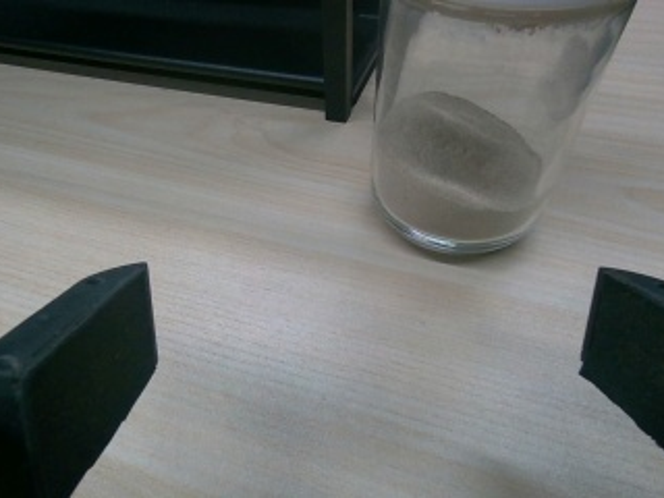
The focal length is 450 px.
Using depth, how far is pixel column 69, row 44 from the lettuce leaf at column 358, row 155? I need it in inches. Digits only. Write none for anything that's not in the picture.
none
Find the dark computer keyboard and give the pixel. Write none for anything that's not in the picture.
none
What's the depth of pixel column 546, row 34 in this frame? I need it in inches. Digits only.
4.5
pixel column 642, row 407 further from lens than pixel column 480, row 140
No.
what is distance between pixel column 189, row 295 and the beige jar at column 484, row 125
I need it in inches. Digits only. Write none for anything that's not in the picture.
4.7
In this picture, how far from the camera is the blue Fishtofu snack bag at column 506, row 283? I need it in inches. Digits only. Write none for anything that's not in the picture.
none
